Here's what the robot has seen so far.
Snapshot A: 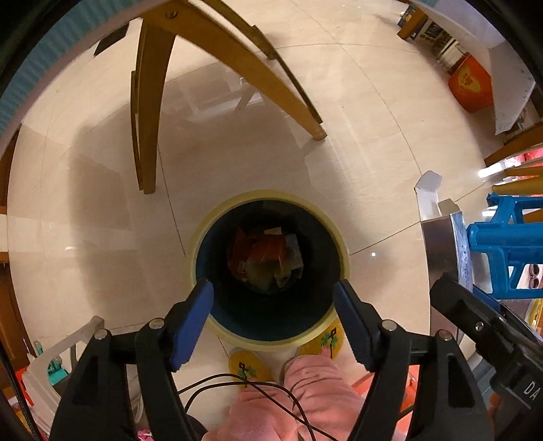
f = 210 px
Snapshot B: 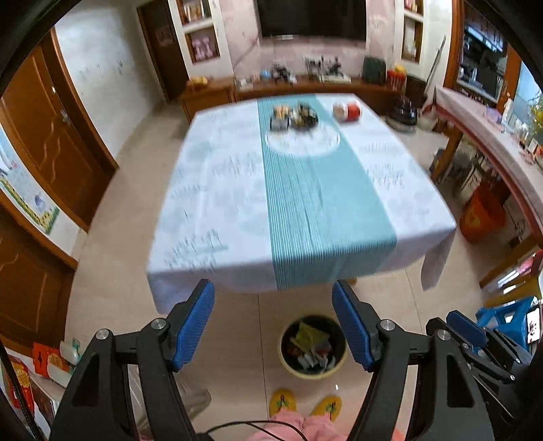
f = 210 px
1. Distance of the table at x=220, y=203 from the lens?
I'd estimate 41 centimeters.
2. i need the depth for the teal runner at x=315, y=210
Close to 38 centimeters.
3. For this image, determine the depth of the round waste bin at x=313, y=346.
It's roughly 69 centimeters from the lens.
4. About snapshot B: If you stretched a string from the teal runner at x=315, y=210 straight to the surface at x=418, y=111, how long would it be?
Somewhere around 242 centimeters.
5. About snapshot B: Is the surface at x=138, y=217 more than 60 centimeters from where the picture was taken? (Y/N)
Y
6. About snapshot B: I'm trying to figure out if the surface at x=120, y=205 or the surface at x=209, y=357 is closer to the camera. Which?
The surface at x=209, y=357.
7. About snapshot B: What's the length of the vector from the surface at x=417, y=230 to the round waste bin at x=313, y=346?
The distance is about 58 centimeters.
